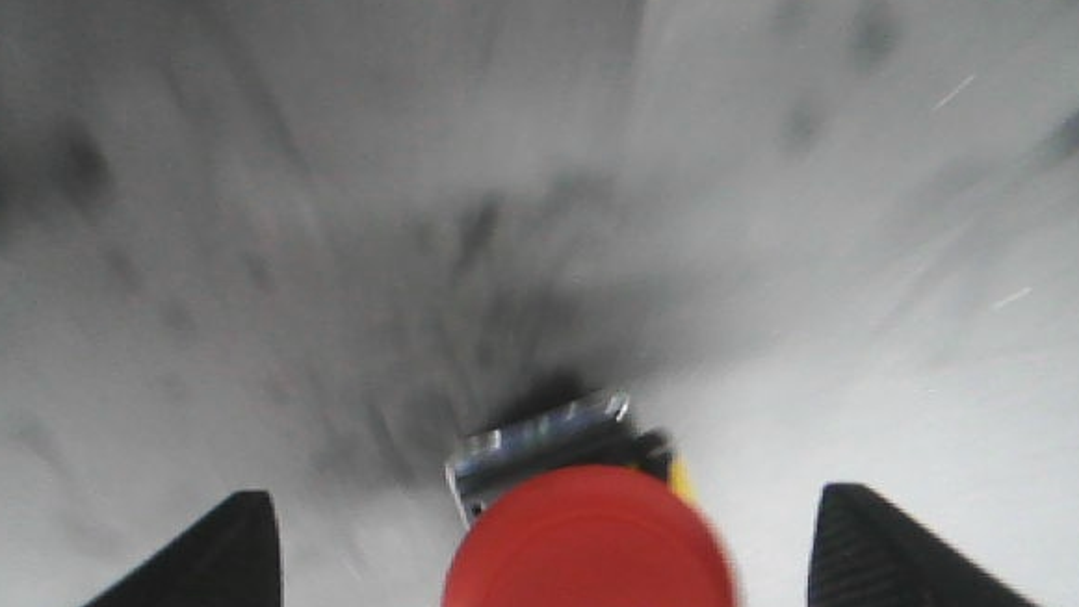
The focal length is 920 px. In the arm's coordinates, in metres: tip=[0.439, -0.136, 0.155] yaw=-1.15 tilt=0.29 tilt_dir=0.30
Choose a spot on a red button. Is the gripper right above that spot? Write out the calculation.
Red button: at (591, 602)
Going straight down, the gripper lands at: (552, 549)
Error right in the picture ≈ 0.004 m
Error up in the picture ≈ -0.003 m
Picture right, in the arm's axes = (cos(yaw), sin(yaw)) = (cos(-1.15), sin(-1.15)) = (0.408, -0.913)
Picture up, in the arm's axes = (-sin(yaw), cos(yaw)) = (0.913, 0.408)
Move = error right × picture right + error up × picture up = 0.004 × (0.408, -0.913) + (-0.003) × (0.913, 0.408) = (-0.001, -0.005) m
Target = tip + move = (0.439, -0.136) + (-0.001, -0.005) = (0.438, -0.141) m
Distance to move = √((-0.001)² + (-0.005)²) = 0.005 m
Lined up (within 0.02 m)? 0.005 < 0.02, so yes
